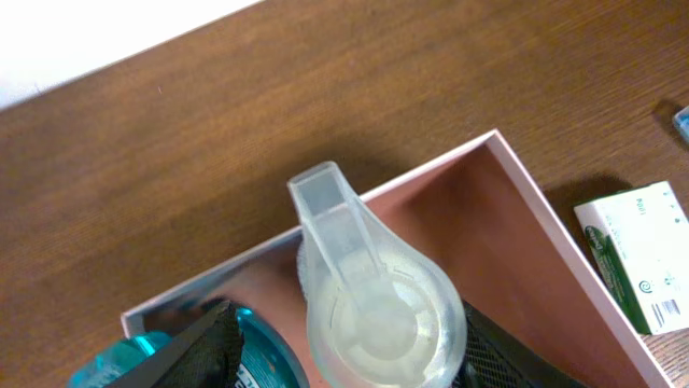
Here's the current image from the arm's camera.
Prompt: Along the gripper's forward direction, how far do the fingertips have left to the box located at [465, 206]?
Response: 141 millimeters.

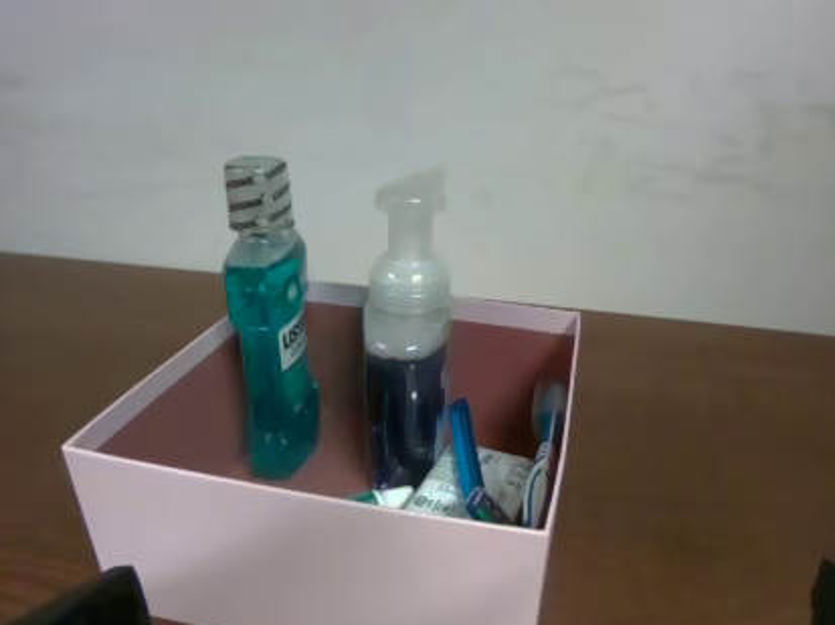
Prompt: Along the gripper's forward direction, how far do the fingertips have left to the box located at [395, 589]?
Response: 120 millimeters.

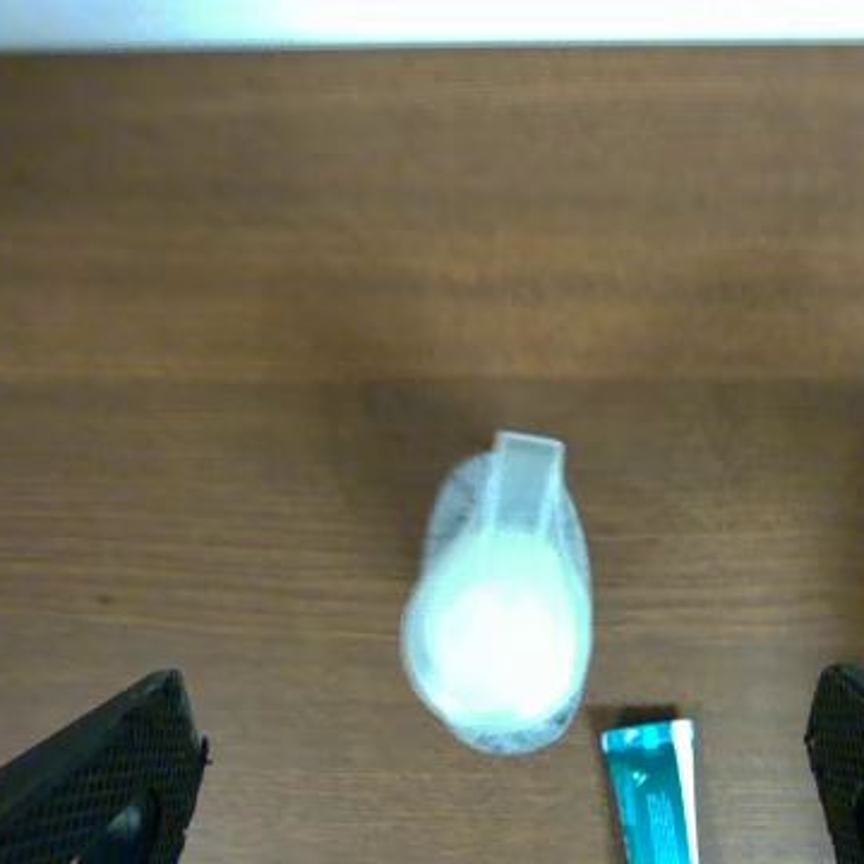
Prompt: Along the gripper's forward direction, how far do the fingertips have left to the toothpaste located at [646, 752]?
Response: 142 millimeters.

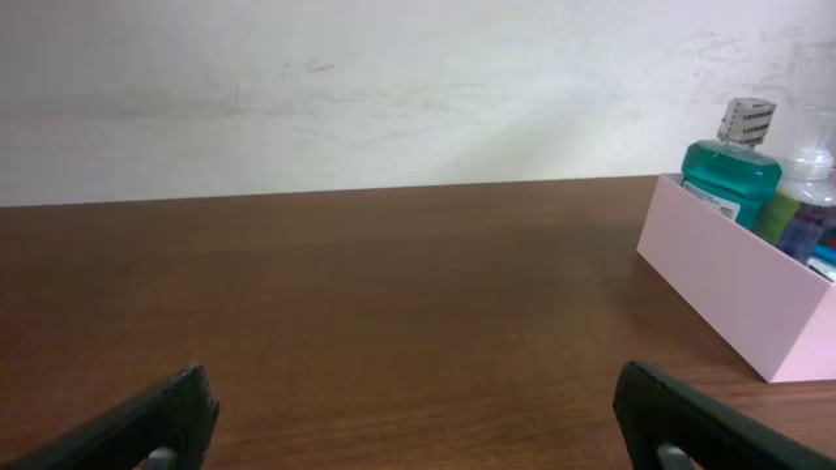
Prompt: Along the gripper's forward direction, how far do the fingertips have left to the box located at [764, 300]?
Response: 190 millimeters.

